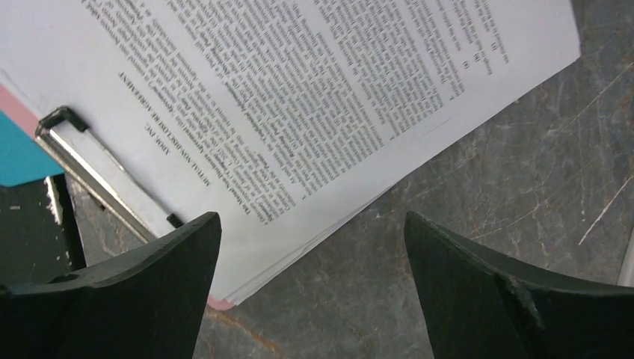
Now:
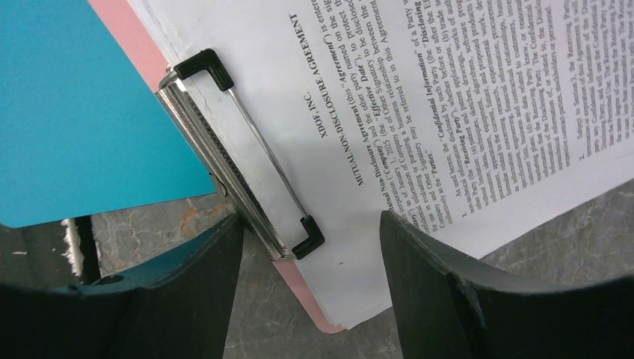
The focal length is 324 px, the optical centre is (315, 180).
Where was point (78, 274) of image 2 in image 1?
[59, 222]
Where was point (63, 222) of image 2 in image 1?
[45, 181]
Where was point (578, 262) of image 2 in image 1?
[456, 183]
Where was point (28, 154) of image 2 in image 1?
[16, 130]
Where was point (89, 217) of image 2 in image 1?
[63, 176]
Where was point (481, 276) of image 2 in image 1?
on the gripper
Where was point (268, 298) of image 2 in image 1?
hidden
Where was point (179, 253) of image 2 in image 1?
on the gripper
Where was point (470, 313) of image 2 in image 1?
on the gripper
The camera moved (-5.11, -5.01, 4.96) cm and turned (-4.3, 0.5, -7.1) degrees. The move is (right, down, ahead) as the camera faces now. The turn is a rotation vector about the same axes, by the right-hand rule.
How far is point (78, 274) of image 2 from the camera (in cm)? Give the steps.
Match in image 1: (59, 222)
Lens distortion: small
With the camera's turn undone = (59, 222) rotated by (4.3, -0.5, 7.1) degrees = (53, 166)
Parallax in y = 166 - 274 = -108 px
Pixels from centre = 166 - 180 = -14 px
Depth = (focal length * move down - pixels from centre * move ahead) / parallax = (324 * (-5.01) - (-14) * 4.96) / (-108) = (-1623.24 - (-69.44)) / (-108) = -1553.8 / (-108) = 14.4 cm
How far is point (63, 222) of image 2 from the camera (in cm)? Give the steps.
Match in image 1: (45, 181)
Lens distortion: small
With the camera's turn undone = (45, 181) rotated by (4.3, -0.5, 7.1) degrees = (42, 123)
Parallax in y = 123 - 222 = -99 px
Pixels from centre = 123 - 180 = -57 px
Depth = (focal length * move down - pixels from centre * move ahead) / parallax = (324 * (-5.01) - (-57) * 4.96) / (-99) = (-1623.24 - (-282.72)) / (-99) = -1340.52 / (-99) = 13.5 cm
